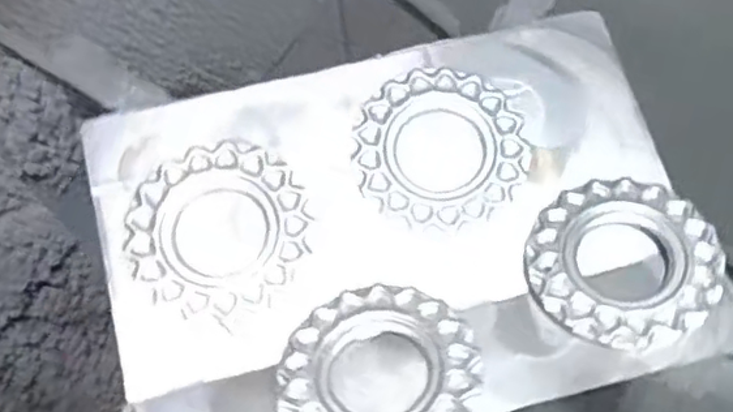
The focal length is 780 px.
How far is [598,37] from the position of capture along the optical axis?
0.77m

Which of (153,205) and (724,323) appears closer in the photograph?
(724,323)

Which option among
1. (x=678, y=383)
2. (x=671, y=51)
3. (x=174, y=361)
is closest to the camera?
(x=678, y=383)

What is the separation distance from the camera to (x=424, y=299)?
0.67m

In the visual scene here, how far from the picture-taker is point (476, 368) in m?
0.63

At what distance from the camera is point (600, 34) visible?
30.38 inches

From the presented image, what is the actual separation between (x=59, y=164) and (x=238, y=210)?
30.1 cm

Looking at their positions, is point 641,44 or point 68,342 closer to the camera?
point 641,44

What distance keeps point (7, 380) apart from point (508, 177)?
2.330 feet

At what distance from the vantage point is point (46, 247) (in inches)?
36.39

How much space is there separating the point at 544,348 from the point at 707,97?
0.43 meters

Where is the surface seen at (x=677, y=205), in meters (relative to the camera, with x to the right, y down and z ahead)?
(0.279, -0.001, 0.680)

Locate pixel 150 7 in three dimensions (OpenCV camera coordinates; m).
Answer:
(-0.244, -0.227, 0.915)

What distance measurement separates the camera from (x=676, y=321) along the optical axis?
0.62 metres

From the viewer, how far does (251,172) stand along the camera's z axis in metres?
0.72

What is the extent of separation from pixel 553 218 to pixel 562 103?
0.12 m

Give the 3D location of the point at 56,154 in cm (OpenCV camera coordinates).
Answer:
(-33.9, -5.7, 89.1)

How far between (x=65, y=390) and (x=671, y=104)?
0.92m

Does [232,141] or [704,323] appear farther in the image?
[232,141]

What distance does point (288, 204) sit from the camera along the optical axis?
0.71 metres

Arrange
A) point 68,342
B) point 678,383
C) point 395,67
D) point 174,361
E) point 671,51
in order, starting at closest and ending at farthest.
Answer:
point 678,383
point 174,361
point 395,67
point 671,51
point 68,342

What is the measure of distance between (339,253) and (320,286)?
1.33 inches

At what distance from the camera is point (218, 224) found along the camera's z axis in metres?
0.71
